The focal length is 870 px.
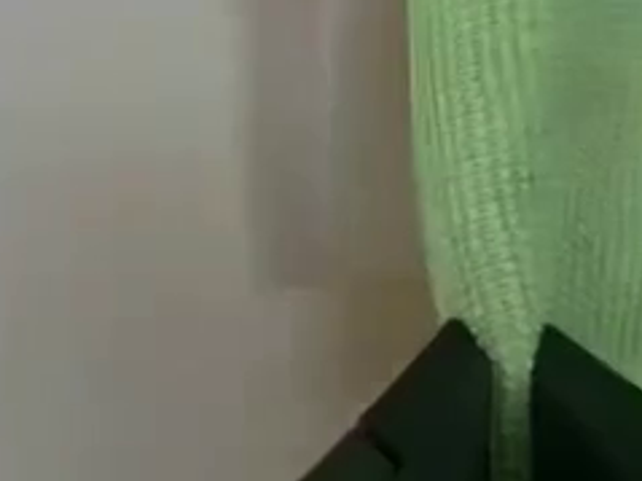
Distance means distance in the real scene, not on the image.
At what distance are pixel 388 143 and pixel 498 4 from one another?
29mm

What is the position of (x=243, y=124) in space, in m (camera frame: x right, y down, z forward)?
(-0.011, -0.017, 0.127)

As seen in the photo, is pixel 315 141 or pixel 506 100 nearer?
pixel 506 100

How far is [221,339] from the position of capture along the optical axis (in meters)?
0.13

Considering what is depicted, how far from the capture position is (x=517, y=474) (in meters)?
0.09

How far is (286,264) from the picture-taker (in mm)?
128

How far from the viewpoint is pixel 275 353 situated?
0.422 feet

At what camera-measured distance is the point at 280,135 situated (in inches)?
5.04

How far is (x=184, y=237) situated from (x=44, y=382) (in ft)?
0.09

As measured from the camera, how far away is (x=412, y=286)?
0.428 feet

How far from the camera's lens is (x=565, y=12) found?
0.11m

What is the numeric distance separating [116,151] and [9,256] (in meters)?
0.02

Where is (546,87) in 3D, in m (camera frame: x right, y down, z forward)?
(0.029, -0.020, 0.109)

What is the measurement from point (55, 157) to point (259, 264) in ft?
0.10

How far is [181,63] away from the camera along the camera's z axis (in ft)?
0.41

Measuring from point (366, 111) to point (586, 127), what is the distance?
34 mm

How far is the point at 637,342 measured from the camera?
11.6cm

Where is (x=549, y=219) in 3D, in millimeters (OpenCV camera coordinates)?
(29, -3, 108)

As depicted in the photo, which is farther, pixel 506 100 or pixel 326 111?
pixel 326 111
